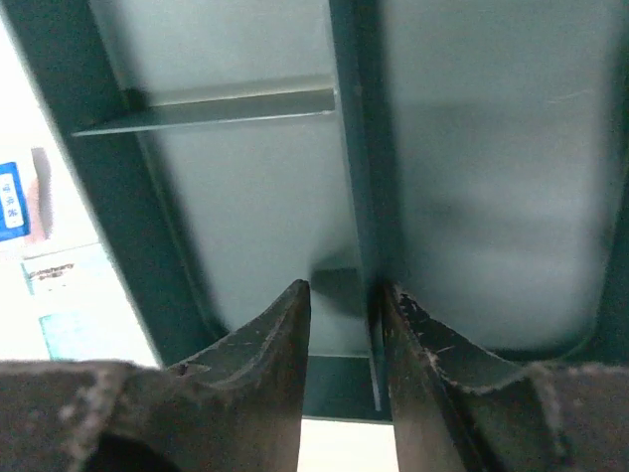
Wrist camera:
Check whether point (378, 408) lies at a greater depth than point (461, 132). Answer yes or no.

Yes.

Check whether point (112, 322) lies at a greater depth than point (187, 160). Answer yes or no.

Yes.

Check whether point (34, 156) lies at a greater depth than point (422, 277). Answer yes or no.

Yes.

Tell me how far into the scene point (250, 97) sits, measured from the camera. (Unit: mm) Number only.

132

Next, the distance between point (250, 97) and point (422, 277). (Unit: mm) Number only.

84

